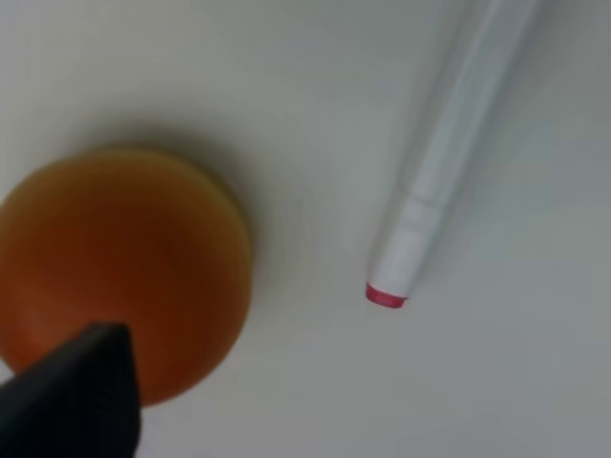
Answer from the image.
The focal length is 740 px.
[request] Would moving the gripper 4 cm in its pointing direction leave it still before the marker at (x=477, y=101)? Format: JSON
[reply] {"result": true}
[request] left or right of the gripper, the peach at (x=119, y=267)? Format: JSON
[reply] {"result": "left"}
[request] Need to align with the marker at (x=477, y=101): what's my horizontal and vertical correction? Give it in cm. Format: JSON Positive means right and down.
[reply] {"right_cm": 1.9, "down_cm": -1.2}
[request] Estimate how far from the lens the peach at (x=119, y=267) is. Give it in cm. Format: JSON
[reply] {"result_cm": 17.3}
